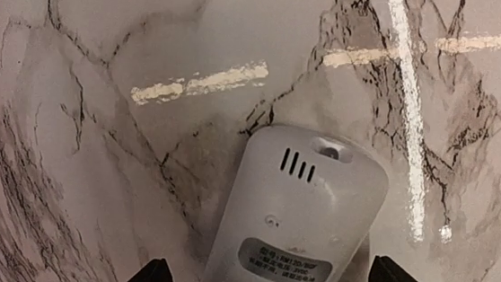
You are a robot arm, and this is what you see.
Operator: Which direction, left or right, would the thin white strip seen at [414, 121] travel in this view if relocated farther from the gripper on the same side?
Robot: right
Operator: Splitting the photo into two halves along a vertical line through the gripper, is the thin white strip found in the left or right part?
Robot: right
